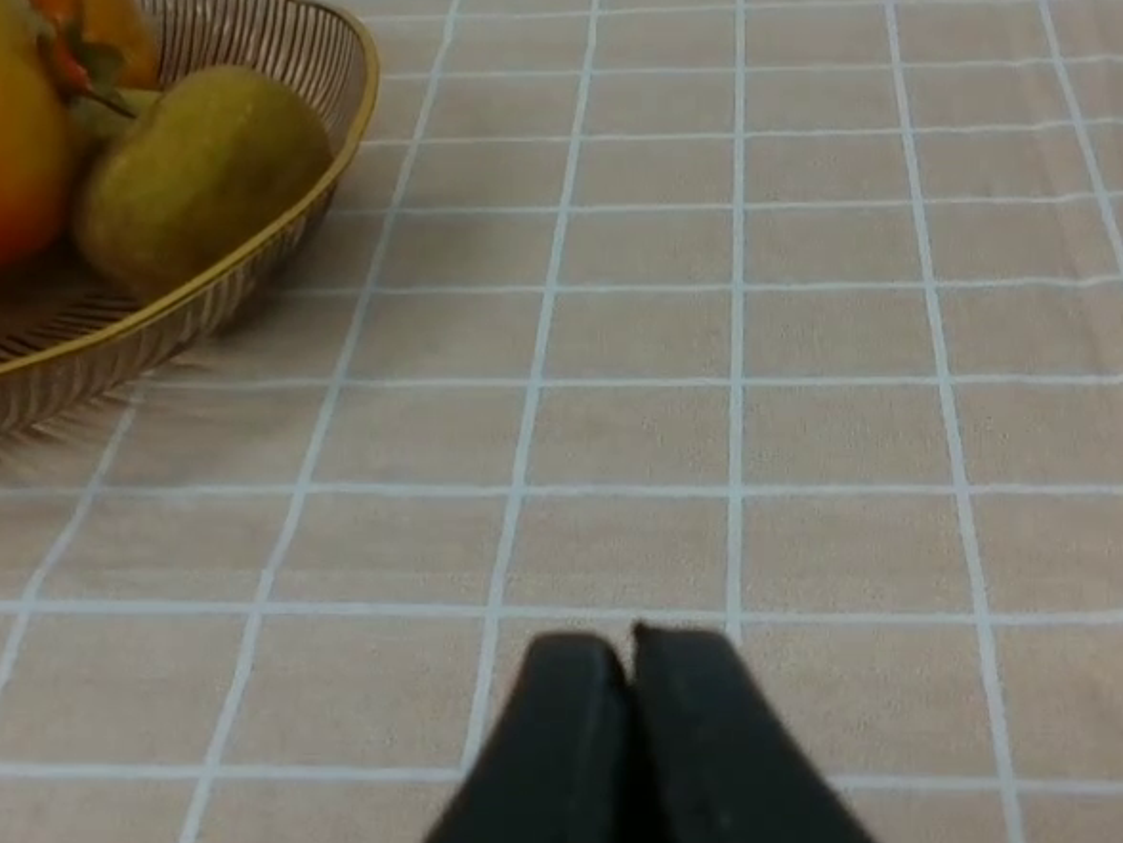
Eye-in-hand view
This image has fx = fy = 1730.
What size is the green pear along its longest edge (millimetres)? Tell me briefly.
around 64 millimetres
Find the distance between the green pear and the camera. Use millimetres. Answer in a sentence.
It's roughly 404 millimetres from the lens.
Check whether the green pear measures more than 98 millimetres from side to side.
No
